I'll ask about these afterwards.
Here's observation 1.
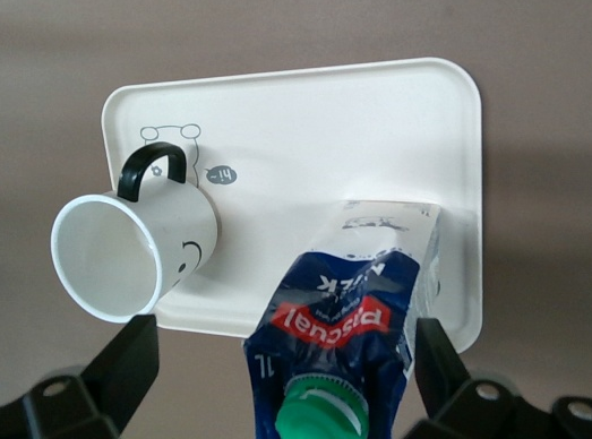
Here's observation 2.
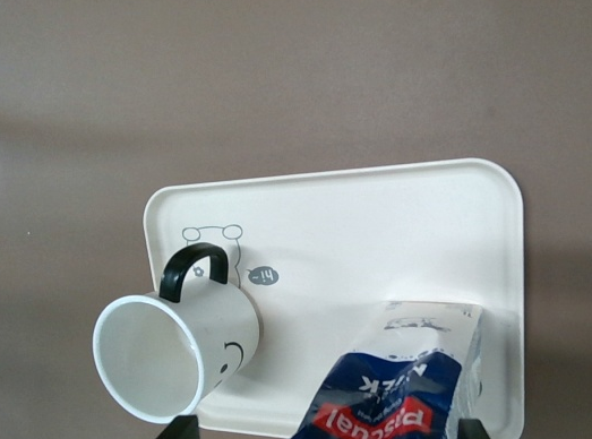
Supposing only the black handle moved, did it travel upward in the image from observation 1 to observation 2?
No

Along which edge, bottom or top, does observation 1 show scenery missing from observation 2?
Bottom

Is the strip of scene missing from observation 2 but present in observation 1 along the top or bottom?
Bottom

